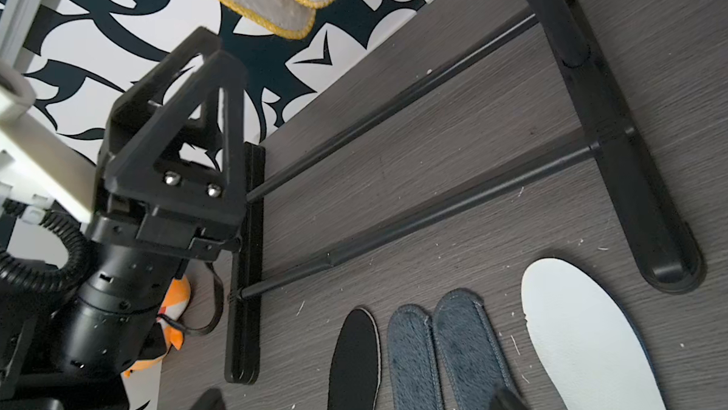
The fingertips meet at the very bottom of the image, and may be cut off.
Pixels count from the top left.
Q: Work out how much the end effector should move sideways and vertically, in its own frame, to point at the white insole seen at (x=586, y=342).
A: 17.4 cm to the right, 16.8 cm down
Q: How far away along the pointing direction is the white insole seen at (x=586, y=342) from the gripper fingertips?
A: about 17.3 cm
